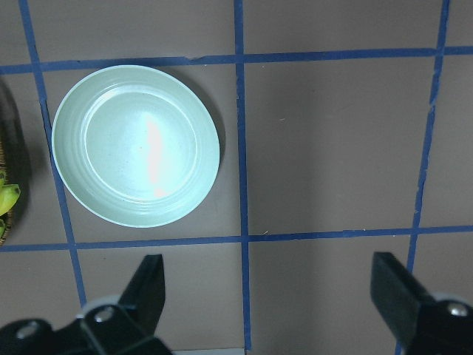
**After a 20 cm push forward along its pointing axis, is the end effector still shy of the plate at pixel (x=137, y=148)? Write 1 for yes and 0 for no.**
1

**gripper has to go left to reach the plate at pixel (x=137, y=148)? Write 1 for yes and 0 for no.**
1

